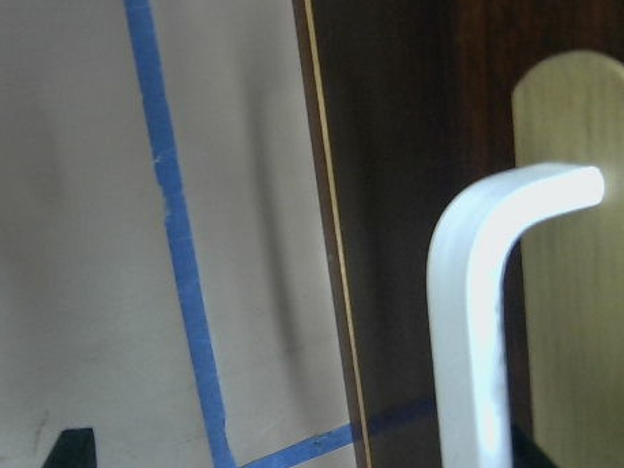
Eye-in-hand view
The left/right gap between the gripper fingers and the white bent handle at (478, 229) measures 3.9 cm to the right.
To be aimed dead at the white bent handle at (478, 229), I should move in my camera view up.
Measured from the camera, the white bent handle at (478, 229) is 13.2 cm away.
